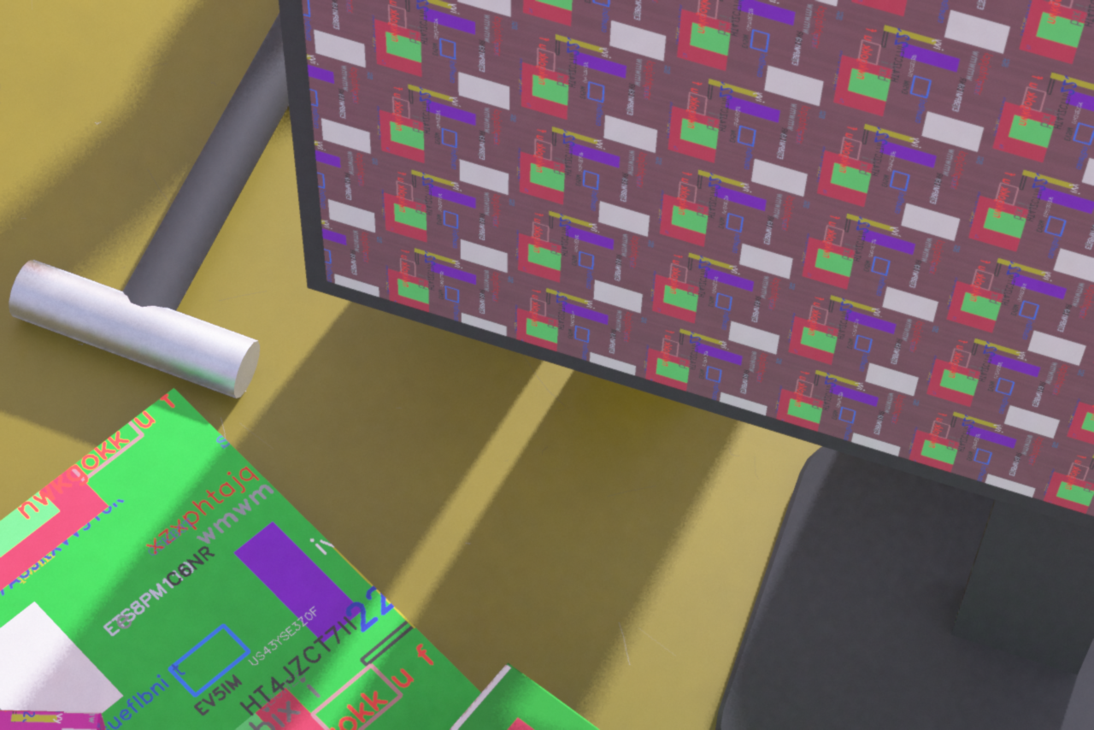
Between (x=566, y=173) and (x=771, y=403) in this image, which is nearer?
(x=566, y=173)

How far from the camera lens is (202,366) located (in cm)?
126.4

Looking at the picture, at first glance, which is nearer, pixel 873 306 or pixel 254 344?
pixel 873 306

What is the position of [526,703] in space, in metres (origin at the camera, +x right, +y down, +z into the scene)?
(-0.008, 0.130, 1.111)

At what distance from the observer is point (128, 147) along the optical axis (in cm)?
134.8

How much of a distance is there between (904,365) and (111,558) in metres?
0.38

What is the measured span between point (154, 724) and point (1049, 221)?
0.46 metres

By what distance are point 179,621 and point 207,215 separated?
19.6 centimetres

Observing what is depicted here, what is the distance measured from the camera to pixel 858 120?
92.2 cm

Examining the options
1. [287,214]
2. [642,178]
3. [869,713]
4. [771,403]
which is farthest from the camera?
[287,214]

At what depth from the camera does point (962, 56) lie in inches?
34.52

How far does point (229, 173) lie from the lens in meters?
1.31

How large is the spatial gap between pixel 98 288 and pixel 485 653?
240 millimetres

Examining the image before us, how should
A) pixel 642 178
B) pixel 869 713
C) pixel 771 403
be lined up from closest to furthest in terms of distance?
pixel 642 178, pixel 771 403, pixel 869 713

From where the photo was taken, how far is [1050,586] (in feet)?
3.79

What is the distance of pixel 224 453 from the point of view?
1.25 metres

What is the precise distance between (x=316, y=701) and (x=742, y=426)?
0.23m

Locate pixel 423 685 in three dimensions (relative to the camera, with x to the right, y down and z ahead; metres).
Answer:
(-0.051, 0.133, 1.201)

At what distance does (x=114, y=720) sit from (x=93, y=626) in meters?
0.04

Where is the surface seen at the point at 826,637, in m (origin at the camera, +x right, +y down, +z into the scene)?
(0.118, 0.115, 1.217)

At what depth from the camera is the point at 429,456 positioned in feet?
4.16

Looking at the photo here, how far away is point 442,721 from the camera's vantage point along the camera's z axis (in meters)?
1.19
